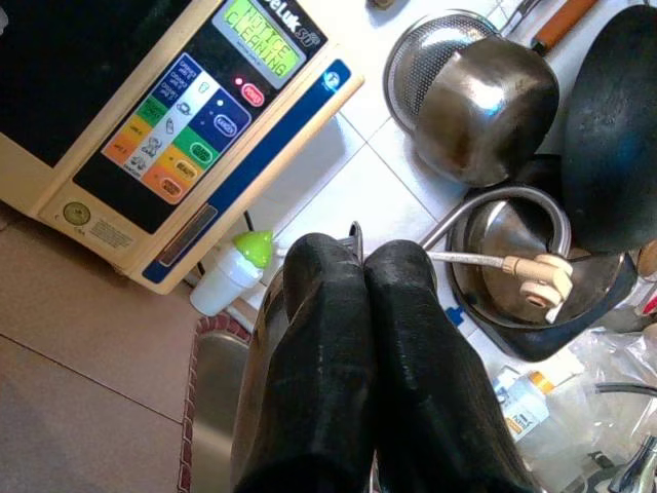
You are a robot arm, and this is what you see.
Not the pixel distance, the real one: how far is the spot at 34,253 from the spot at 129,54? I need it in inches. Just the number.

6.8

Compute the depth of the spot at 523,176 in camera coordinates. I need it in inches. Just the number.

22.8

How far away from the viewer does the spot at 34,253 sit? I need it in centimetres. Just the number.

32.7

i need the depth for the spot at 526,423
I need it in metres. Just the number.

0.726

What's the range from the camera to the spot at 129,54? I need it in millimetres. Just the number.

296

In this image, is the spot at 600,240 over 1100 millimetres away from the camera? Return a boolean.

false

